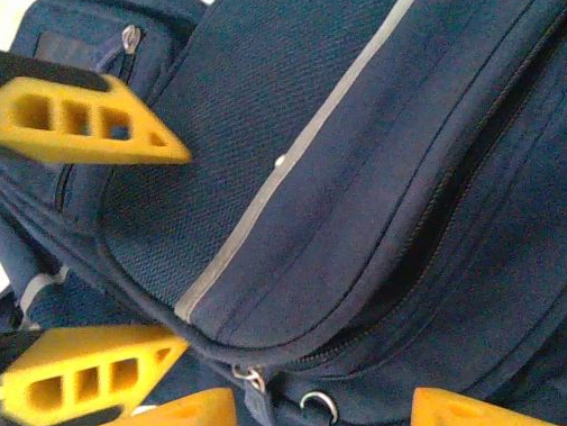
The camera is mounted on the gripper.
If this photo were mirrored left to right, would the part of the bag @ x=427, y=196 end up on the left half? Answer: yes
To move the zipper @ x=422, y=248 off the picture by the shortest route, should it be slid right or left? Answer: right
